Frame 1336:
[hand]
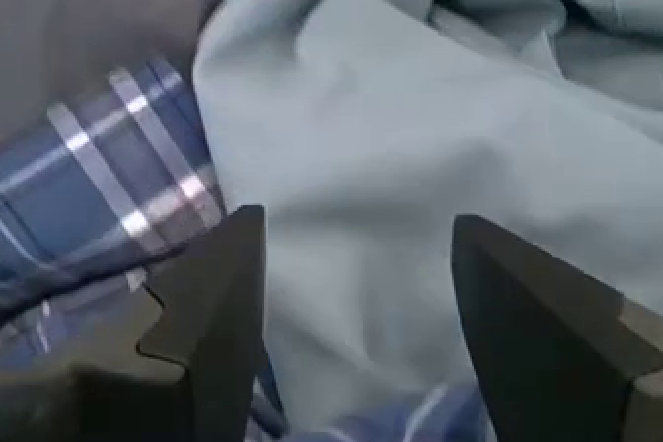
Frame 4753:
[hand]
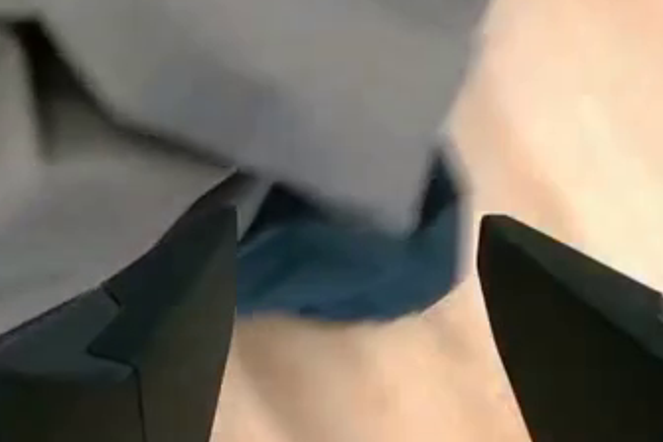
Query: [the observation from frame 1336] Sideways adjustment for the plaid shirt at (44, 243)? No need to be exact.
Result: 0.08 m left
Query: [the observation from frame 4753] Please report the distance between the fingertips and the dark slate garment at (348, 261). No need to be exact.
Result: Roughly 0.10 m
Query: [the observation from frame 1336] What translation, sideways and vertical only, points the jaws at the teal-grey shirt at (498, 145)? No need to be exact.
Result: 0.03 m right, then 0.00 m up
